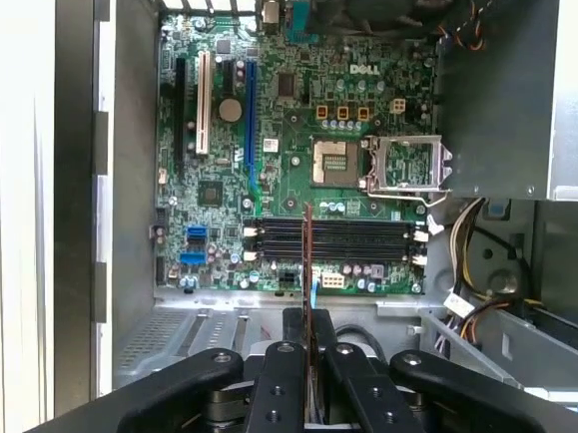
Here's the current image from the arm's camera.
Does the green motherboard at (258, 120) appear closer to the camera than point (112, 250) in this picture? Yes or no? no
